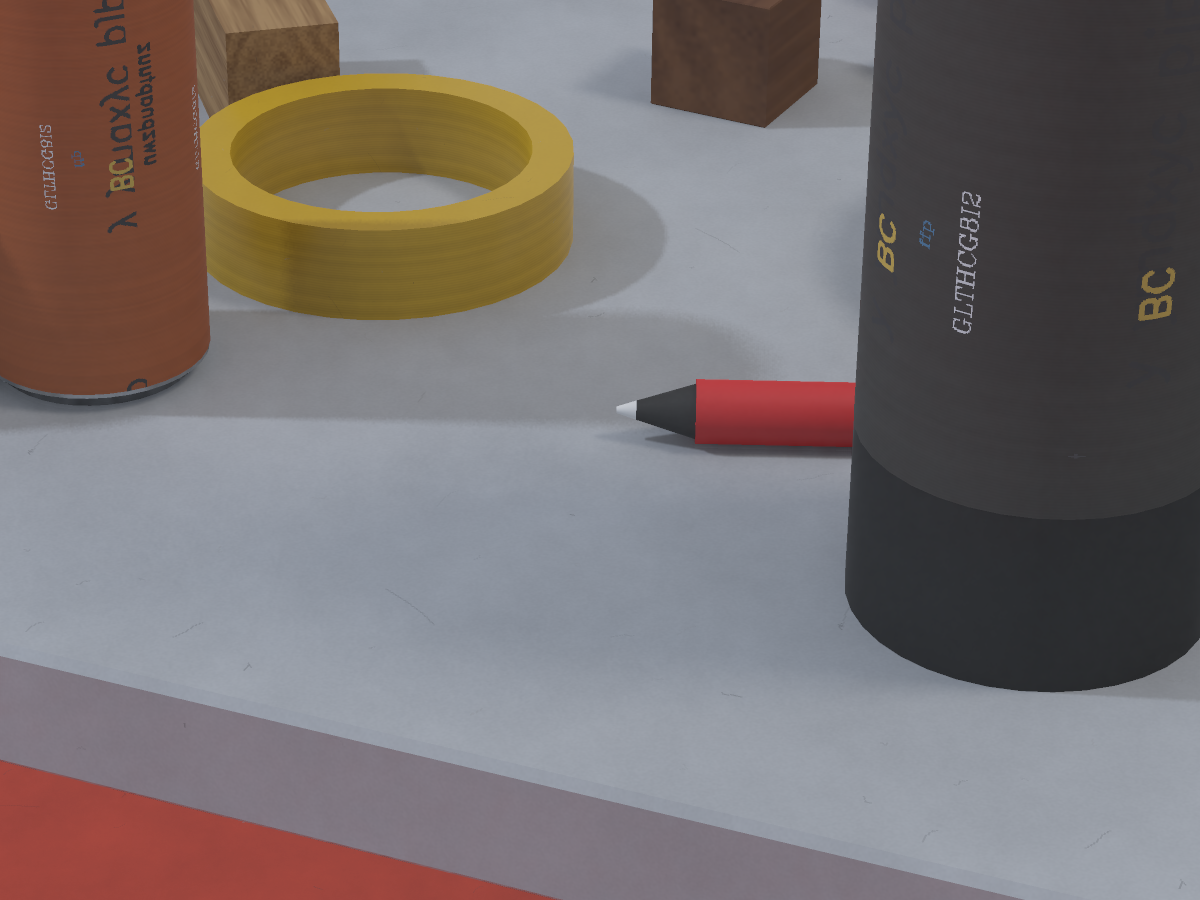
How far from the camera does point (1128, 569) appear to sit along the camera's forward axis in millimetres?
645

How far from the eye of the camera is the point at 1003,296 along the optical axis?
61.6 cm

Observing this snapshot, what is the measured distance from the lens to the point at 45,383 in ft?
2.46

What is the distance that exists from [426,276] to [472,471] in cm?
7.7

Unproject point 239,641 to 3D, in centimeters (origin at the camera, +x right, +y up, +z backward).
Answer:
(-7.3, -3.9, -66.9)

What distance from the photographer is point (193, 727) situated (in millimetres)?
656

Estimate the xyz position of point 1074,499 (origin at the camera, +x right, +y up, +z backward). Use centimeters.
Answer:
(9.2, -1.0, -63.4)

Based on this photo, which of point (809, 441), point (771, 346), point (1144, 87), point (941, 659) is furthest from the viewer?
point (771, 346)

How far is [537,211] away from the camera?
2.636 feet

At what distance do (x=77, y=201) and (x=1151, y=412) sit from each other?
24.6 cm

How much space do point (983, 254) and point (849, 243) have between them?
222 millimetres

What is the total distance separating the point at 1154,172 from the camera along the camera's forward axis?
602mm

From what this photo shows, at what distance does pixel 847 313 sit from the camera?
2.629ft

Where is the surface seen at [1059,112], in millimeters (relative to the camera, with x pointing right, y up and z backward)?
(83, 61, -596)

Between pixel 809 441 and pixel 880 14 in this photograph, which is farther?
pixel 809 441

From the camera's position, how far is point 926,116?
2.005 feet

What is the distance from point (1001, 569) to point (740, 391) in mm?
109

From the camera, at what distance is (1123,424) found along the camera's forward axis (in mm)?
628

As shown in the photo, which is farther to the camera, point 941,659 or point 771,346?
point 771,346

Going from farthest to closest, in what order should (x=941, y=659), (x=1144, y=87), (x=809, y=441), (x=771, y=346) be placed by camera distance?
1. (x=771, y=346)
2. (x=809, y=441)
3. (x=941, y=659)
4. (x=1144, y=87)

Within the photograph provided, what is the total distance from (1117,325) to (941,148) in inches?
1.86

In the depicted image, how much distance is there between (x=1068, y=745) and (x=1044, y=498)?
49 mm

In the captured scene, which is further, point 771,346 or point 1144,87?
point 771,346
